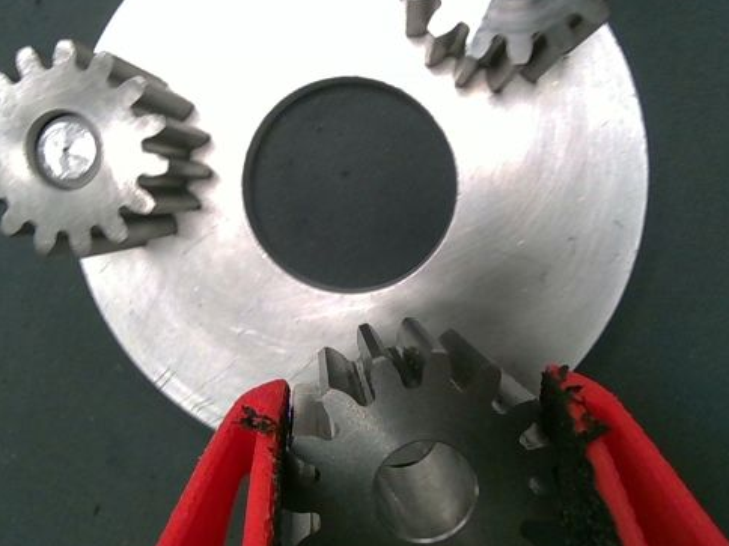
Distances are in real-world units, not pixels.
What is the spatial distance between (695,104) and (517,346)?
0.07 metres

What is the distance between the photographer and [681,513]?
0.221 feet

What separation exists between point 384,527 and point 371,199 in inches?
3.02

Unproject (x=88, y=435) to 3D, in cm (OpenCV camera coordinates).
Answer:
(-7.1, 4.2, 15.1)

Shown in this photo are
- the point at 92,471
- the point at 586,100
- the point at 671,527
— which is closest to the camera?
the point at 671,527

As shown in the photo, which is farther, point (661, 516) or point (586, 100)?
point (586, 100)

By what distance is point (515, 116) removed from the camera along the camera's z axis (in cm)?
13.1

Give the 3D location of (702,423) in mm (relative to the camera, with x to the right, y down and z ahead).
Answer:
(83, 37, 143)

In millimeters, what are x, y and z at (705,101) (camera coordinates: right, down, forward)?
(82, -41, 135)

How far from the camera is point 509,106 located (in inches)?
5.13

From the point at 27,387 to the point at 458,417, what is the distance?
4.71 inches

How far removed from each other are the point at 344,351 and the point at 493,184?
0.05m

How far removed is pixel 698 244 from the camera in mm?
139

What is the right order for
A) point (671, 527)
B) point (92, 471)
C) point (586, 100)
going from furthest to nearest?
1. point (92, 471)
2. point (586, 100)
3. point (671, 527)

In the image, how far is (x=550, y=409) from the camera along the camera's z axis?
3.45 inches

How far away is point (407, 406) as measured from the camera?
8.6cm

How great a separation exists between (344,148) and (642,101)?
0.07 metres

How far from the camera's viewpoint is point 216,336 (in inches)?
5.50

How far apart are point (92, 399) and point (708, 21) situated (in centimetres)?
17.8

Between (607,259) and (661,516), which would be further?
(607,259)

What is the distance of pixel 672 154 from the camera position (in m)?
0.14

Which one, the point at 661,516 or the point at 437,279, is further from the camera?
the point at 437,279

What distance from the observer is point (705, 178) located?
13.7cm
